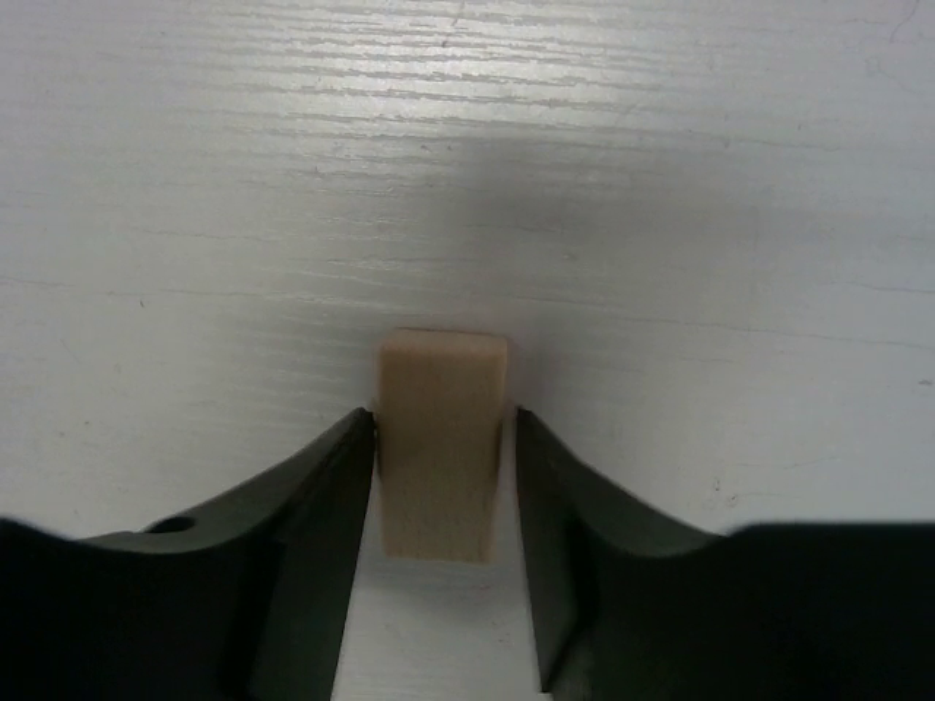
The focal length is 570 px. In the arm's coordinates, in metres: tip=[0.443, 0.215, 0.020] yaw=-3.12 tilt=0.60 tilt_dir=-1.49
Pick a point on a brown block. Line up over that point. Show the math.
Brown block: pixel (443, 378)
Spot straight below the gripper: (443, 422)
Offset right in the image ≈ 0.000 m
Offset up in the image ≈ 0.016 m
Image right, in the arm's axes = (cos(yaw), sin(yaw)) = (cos(-3.12), sin(-3.12)) = (-1.000, -0.022)
Image up, in the arm's axes = (-sin(yaw), cos(yaw)) = (0.022, -1.000)
Move = offset right * image right + offset up * image up = 0.000 * (-1.000, -0.022) + 0.016 * (0.022, -1.000) = (0.000, -0.016) m
Target = tip + move = (0.443, 0.215) + (0.000, -0.016) = (0.443, 0.199) m
Distance to move = sqrt(0.000^2 + (-0.016)^2) = 0.016 m
Lined up already (within 0.02 m)? 0.016 < 0.02, so yes
